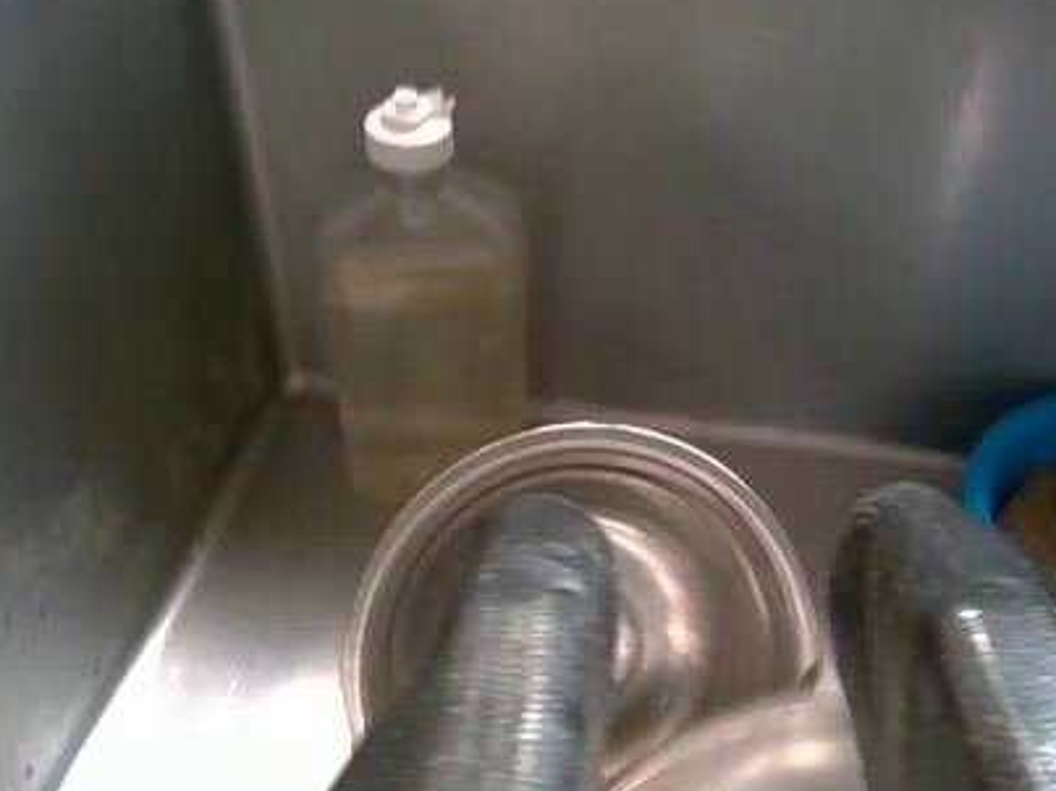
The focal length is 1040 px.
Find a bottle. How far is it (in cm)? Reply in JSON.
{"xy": [417, 292], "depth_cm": 36.2}
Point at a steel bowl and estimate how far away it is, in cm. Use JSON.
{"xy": [643, 606], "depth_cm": 35.0}
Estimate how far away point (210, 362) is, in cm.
38.5
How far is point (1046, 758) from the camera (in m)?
0.06
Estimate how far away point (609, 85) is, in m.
0.37
